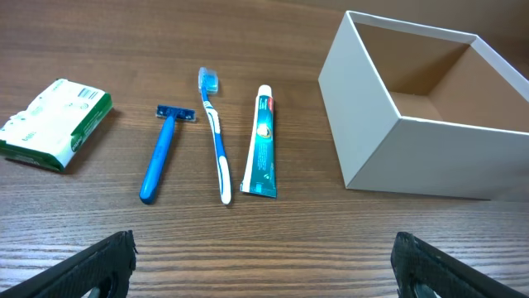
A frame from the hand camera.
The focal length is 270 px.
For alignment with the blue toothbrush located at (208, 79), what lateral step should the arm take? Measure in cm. left by 7.0 centimetres
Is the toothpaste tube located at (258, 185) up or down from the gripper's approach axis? down
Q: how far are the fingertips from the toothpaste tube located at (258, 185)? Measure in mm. around 160 millimetres
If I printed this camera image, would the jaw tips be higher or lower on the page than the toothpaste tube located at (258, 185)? lower
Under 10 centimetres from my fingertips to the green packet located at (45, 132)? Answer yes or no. no
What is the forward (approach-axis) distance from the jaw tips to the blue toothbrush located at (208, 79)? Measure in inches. around 10.6 inches
